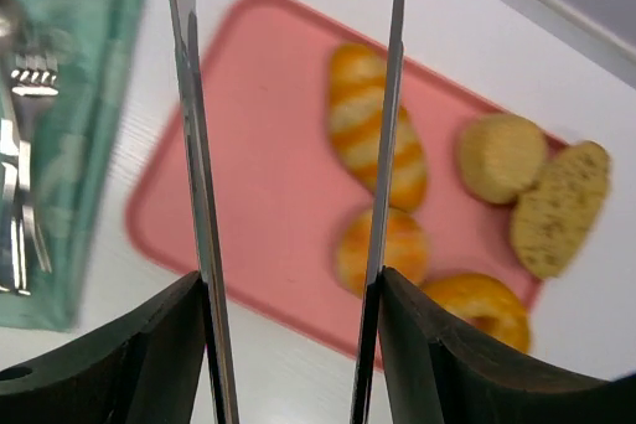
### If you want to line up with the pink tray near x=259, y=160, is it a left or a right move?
left

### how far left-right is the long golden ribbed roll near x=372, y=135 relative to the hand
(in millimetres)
right 50 millimetres

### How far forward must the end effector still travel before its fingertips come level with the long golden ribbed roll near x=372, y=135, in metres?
0.179 metres

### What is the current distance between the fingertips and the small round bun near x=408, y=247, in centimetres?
20.0 centimetres

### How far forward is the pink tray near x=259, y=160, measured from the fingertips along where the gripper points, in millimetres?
184 millimetres

